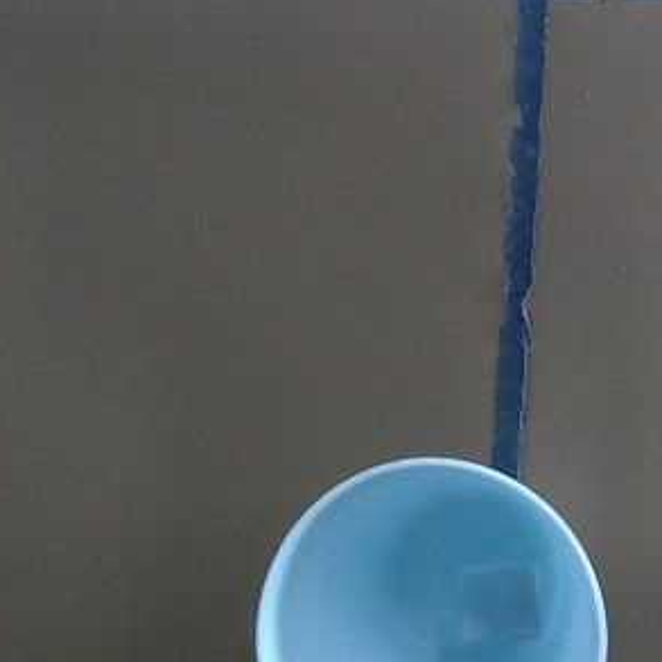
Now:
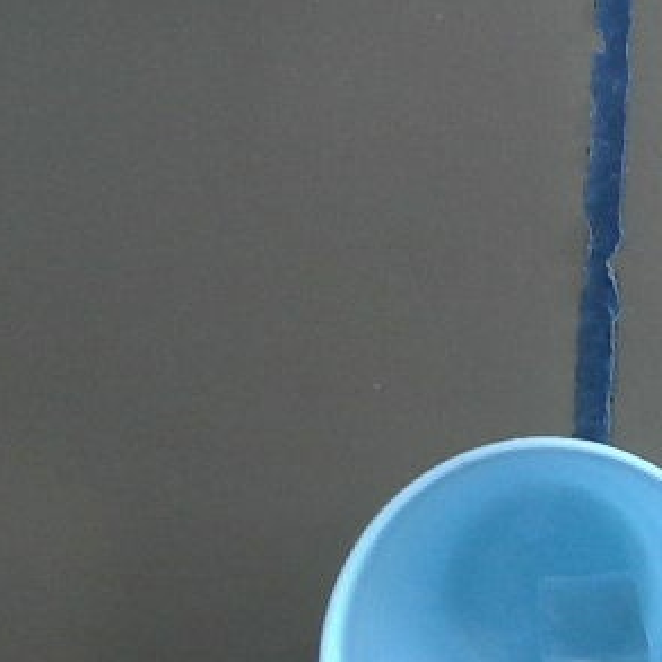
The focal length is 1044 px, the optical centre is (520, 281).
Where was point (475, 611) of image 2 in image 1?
[407, 593]
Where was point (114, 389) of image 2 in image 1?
[114, 409]
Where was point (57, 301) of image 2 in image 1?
[68, 336]
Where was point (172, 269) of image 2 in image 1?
[162, 309]
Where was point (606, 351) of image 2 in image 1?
[520, 377]
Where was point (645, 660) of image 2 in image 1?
[539, 634]
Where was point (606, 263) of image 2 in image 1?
[520, 303]
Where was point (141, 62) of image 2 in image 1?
[136, 135]
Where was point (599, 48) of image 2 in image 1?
[517, 121]
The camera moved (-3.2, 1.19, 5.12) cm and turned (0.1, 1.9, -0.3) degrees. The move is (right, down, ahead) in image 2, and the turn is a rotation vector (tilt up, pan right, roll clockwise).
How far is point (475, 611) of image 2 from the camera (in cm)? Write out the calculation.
In image 1: (407, 593)
Lens distortion: small
With the camera's turn undone = (407, 593) rotated by (-0.1, -1.9, 0.3) degrees = (370, 596)
Shift in x = 370 − 475 = -105 px
Pixels from centre = 370 − 520 = -150 px
Depth = (focal length × move right − pixels from centre × move ahead) / shift = (1044 × (-3.2) − (-150) × 5.12) / (-105) = (-3340.8 − (-768)) / (-105) = -2572.8 / (-105) = 24.5 cm
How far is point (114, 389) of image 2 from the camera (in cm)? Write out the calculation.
In image 1: (114, 409)
Lens distortion: small
With the camera's turn undone = (114, 409) rotated by (-0.1, -1.9, 0.3) degrees = (73, 410)
Shift in x = 73 − 114 = -41 px
Pixels from centre = 73 − 520 = -447 px
Depth = (focal length × move right − pixels from centre × move ahead) / shift = (1044 × (-3.2) − (-447) × 5.12) / (-41) = (-3340.8 − (-2288.64)) / (-41) = -1052.16 / (-41) = 25.7 cm
